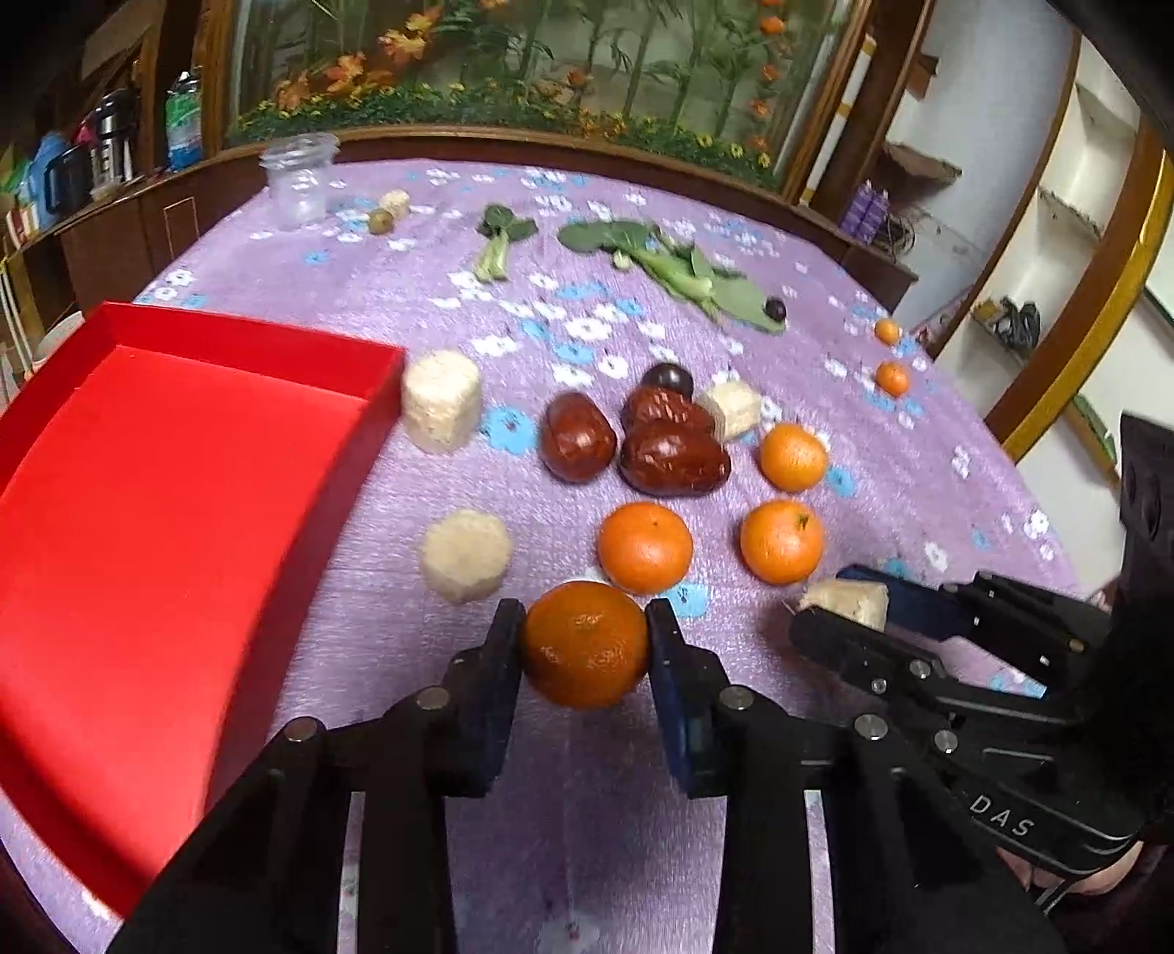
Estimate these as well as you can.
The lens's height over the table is 14.3 centimetres.
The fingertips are 2.2 centimetres off the table.
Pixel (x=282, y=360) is 1.6 centimetres above the table.
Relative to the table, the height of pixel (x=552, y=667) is 3.8 centimetres.
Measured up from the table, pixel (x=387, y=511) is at 0.0 centimetres.
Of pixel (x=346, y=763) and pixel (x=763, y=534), pixel (x=346, y=763) is higher.
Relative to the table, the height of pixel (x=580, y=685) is 3.9 centimetres.
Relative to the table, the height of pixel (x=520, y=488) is 0.0 centimetres.
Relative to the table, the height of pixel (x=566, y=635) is 4.3 centimetres.
